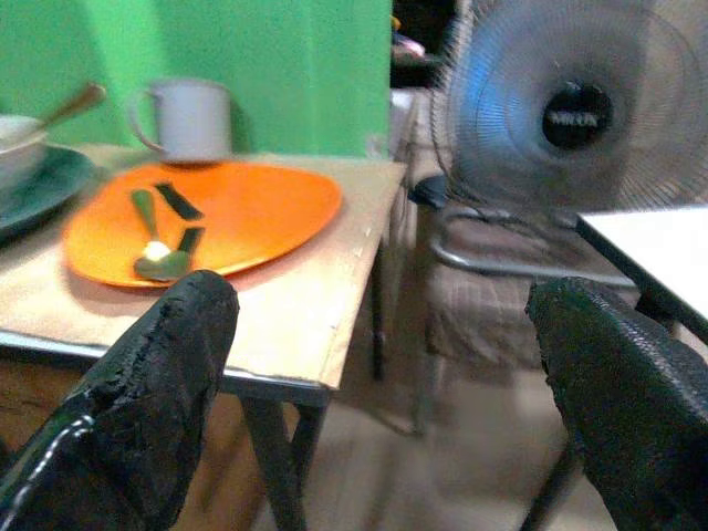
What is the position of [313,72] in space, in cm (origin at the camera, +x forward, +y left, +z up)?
(46.4, 4.0, 19.5)

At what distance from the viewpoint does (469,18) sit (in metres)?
0.634

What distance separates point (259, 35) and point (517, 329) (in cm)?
52.5

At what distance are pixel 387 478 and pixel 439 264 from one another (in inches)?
16.55

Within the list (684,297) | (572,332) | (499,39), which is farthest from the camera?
(499,39)

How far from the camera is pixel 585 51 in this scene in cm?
59.7

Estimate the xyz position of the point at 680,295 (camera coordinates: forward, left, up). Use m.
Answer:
(0.300, -0.221, -0.023)

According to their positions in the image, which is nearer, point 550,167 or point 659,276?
point 659,276

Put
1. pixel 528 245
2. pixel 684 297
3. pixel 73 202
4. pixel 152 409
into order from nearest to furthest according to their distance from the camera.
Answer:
pixel 152 409 < pixel 684 297 < pixel 73 202 < pixel 528 245

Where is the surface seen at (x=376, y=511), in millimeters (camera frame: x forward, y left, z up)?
(800, -44, -448)

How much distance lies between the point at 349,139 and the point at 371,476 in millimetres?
647

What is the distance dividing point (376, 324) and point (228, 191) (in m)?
0.557

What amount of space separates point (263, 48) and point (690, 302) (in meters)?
0.434

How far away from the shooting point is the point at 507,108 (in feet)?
2.147

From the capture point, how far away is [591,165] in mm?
651

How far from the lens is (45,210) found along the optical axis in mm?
350

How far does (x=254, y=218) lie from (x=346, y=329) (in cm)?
15.4

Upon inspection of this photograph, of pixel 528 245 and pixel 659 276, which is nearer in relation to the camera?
pixel 659 276

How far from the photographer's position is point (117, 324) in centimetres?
26.7

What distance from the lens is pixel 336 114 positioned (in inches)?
18.95

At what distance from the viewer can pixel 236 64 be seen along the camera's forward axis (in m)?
0.477

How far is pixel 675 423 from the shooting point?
0.194ft

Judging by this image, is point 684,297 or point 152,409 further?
point 684,297
